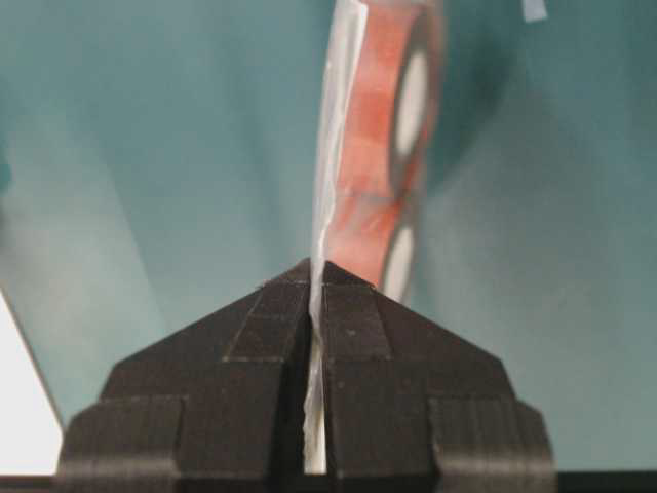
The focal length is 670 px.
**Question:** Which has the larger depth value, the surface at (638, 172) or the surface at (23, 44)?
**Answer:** surface at (23, 44)

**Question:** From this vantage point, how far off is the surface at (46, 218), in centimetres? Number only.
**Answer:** 42.6

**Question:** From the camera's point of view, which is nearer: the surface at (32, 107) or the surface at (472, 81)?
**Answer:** surface at (472, 81)

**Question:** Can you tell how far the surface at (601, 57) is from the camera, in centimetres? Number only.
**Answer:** 28.2

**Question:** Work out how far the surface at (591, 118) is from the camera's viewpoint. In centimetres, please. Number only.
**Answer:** 29.4

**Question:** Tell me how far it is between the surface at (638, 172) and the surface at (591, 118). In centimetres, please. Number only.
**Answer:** 3.2

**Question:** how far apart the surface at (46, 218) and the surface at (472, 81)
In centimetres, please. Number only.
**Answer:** 27.9

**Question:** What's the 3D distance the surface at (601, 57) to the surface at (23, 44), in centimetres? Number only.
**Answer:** 31.0

